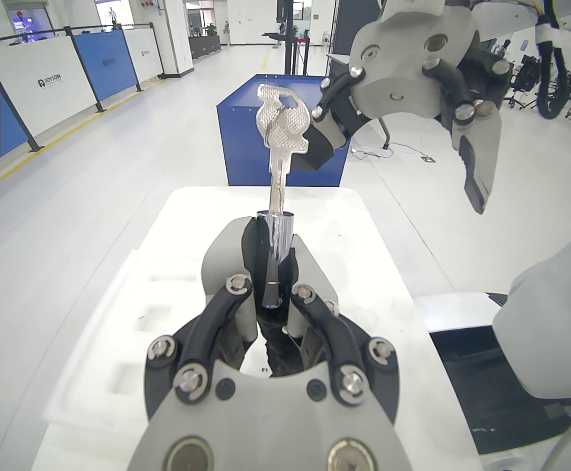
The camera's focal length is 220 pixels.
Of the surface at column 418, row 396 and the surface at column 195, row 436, the surface at column 195, row 436 is higher.
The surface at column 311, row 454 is 0.30 metres above the table.
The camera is 0.37 metres above the table.
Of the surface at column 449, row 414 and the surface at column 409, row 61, the surface at column 449, row 414 is lower.
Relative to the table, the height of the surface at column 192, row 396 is 0.30 metres.
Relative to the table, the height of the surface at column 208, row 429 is 0.30 metres.
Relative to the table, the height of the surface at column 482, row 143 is 0.34 metres.
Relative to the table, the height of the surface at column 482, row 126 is 0.34 metres.
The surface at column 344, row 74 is 0.35 metres above the table.
